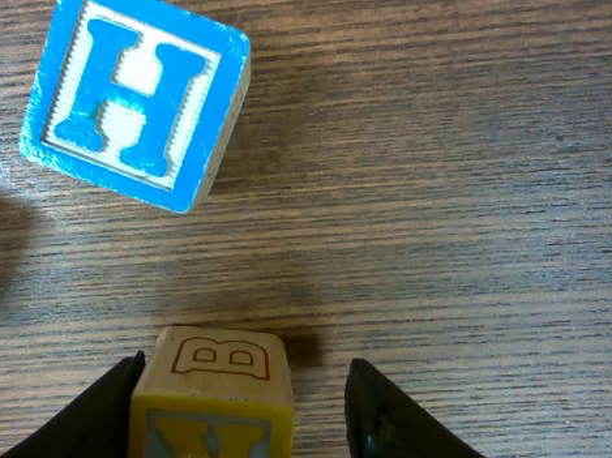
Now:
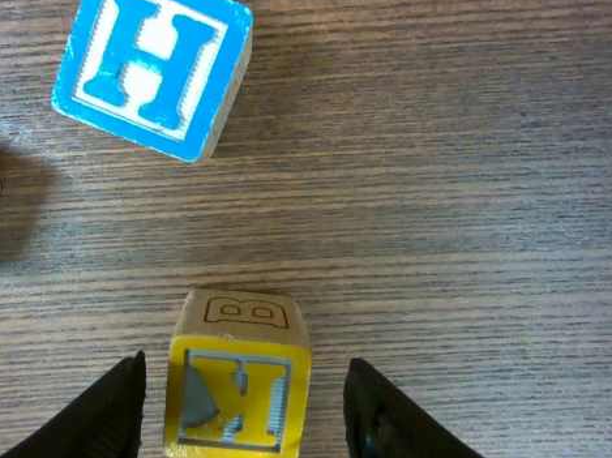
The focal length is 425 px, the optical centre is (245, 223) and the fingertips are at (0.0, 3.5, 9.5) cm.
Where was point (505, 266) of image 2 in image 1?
[541, 308]
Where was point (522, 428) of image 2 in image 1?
out of view
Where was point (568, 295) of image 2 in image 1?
out of view
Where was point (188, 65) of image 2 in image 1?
[176, 102]
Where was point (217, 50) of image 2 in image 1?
[209, 83]
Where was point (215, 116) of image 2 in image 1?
[209, 159]
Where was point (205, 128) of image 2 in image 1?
[197, 174]
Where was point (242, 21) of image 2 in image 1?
[237, 49]
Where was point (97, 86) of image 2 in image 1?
[70, 129]
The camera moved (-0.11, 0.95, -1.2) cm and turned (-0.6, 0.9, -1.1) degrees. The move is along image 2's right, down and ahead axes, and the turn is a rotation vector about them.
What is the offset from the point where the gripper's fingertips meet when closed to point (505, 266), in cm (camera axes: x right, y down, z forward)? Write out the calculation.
In image 1: (541, 308)
Lens distortion: small
Without the rotation = (541, 308) rotated by (0.6, -0.9, 1.1) degrees = (529, 308)
Disparity in y = 308 - 266 = 42 px
Pixels from centre = 308 - 223 = 85 px
Depth = (focal length * move down - pixels from centre * move ahead) / disparity = (425 * 0.95 - 85 * (-1.2)) / 42 = (403.75 - (-102)) / 42 = 505.75 / 42 = 12.0 cm
Right of the camera = (x - centre x) * depth / focal length = (505 - 245) * 12.0 / 425 = 7.3 cm
Down from the camera = (y - centre y) * depth / focal length = (266 - 223) * 12.0 / 425 = 1.2 cm
From the fingertips = (right, down, depth) - fingertips = (7.3, 1.2, 12.0) - (0.0, 3.5, 9.5) = (7.3, -2.3, 2.5) cm
Would closing now pinch that exact spot? no
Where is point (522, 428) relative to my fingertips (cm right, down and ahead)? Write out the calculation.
In image 1: out of view, so can't triangulate
Depth ≈ 12.7 cm
Right of the camera = (x - centre x) * depth / focal length = (522 - 245) * 12.7 / 425 = 8.3 cm
Down from the camera = (y - centre y) * depth / focal length = (428 - 223) * 12.7 / 425 = 6.1 cm
From the fingertips = (right, down, depth) - fingertips = (8.3, 6.1, 12.7) - (0.0, 3.5, 9.5) = (8.3, 2.6, 3.2) cm
Would closing now pinch that exact spot? no
